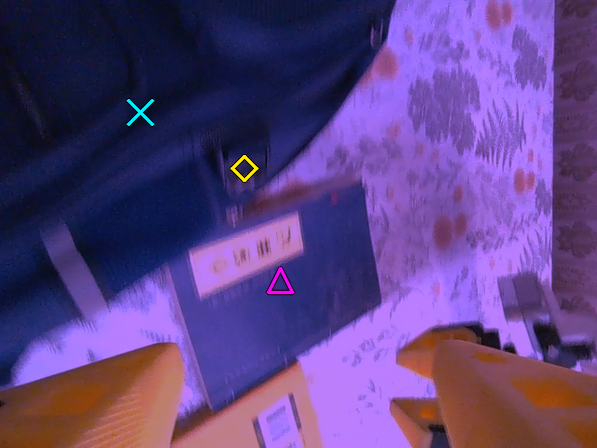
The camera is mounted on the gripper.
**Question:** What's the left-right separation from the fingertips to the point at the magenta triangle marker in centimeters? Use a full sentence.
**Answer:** The horizontal offset in the image from the tool tip to the point at the magenta triangle marker is 1.9 cm to the left.

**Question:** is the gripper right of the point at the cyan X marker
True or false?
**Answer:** true

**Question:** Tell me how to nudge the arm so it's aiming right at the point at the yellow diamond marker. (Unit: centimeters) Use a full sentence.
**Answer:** The in-plane displacement between the gripper axis and the point at the yellow diamond marker amounts to 3.4 cm to the left and 1.1 cm up.

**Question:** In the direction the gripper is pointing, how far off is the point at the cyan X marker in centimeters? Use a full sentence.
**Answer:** Only counting the approach direction, the point at the cyan X marker is forward of the fingertip plane by 6.9 cm.

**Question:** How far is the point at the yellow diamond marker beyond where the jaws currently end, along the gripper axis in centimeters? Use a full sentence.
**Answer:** Only counting the approach direction, the point at the yellow diamond marker is forward of the fingertip plane by 12.7 cm.

